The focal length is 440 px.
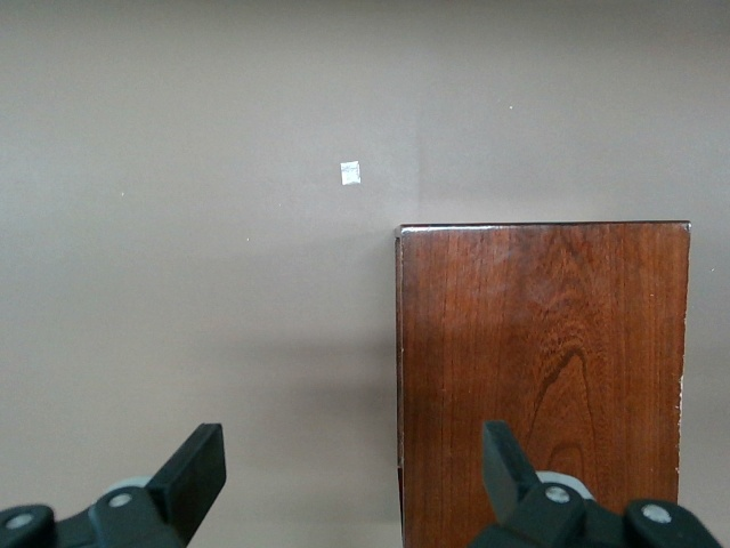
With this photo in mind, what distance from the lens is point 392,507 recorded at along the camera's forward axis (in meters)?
0.635

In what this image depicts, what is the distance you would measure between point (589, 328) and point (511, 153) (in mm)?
284

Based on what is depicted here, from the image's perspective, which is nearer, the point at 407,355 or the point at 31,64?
the point at 407,355

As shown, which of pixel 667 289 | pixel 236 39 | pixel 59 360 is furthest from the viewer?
pixel 59 360

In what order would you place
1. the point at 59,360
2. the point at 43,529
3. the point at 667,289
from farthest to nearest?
1. the point at 59,360
2. the point at 667,289
3. the point at 43,529

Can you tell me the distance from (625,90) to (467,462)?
513 millimetres

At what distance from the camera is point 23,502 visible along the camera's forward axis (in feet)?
2.113

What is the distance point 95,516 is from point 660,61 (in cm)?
73.1

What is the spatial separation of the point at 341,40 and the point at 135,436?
0.621 meters

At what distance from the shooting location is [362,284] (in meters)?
0.606

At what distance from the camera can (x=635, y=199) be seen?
0.589 m

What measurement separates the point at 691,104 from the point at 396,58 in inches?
15.48

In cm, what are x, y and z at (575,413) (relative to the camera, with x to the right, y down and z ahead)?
(19.0, 12.4, 40.3)

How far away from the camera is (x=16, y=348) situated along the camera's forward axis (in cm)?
62.4

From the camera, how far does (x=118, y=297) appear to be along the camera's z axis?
2.016ft

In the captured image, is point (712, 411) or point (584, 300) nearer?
point (584, 300)

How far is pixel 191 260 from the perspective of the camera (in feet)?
1.994

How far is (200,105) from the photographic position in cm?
58.8

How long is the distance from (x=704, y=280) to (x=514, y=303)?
386 mm

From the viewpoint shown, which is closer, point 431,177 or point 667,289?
point 667,289

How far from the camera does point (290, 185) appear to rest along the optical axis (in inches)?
23.46

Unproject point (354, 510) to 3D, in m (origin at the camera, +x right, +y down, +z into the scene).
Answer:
(-0.021, 0.335, 0.636)

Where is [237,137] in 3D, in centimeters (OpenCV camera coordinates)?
(-17.5, -19.0, 59.1)
